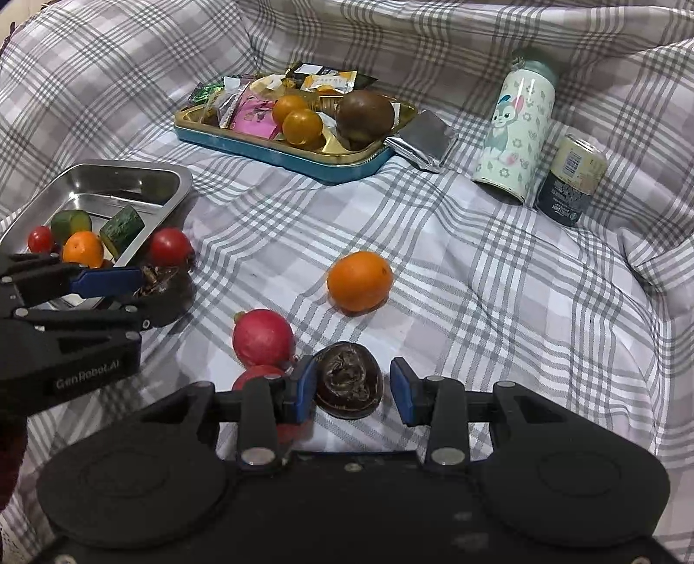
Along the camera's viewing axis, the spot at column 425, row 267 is 9.4 inches out.
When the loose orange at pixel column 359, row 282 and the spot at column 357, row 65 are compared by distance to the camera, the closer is the loose orange at pixel column 359, row 282.
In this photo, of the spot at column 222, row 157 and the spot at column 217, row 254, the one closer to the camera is the spot at column 217, row 254.
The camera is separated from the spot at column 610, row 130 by 9.6 inches.
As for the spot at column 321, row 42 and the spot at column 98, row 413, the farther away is the spot at column 321, row 42.
